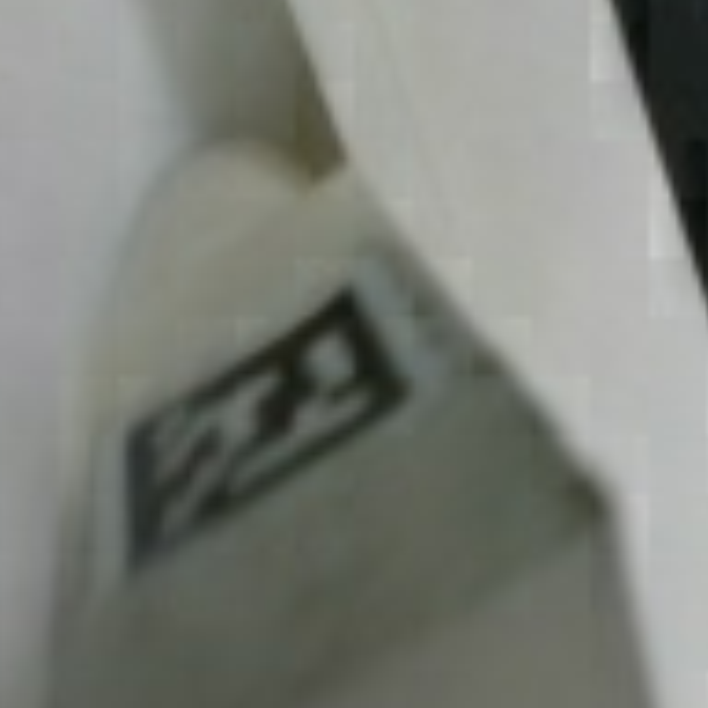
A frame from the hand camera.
In this image, the depth of pixel (483, 224) is roughly 12.2cm.
Measured from the camera, pixel (674, 601) is 13.3cm away.
Pixel (578, 424) lies at a distance from pixel (674, 601) of about 1.7cm.
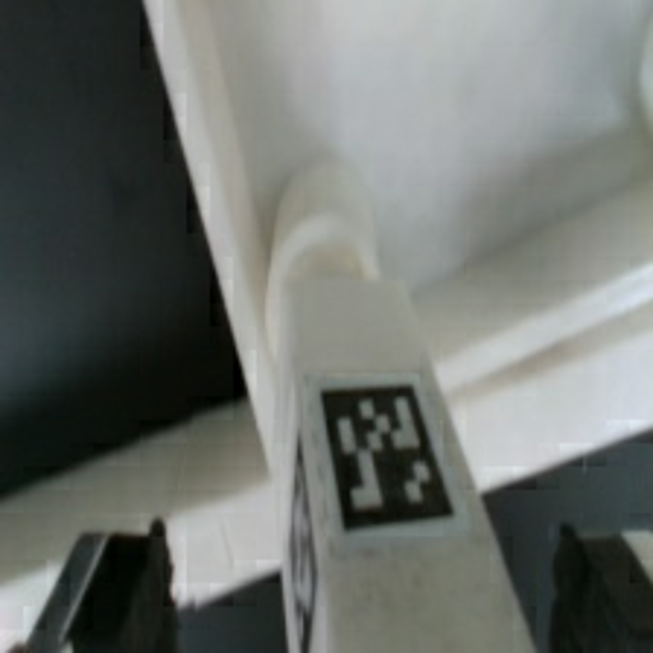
In this image, the depth of pixel (307, 625) is roughly 8.5cm.
Measured from the camera, pixel (406, 243) is 15.2cm away.
Pixel (255, 220) lies at a distance from pixel (158, 360) of about 4.8cm.
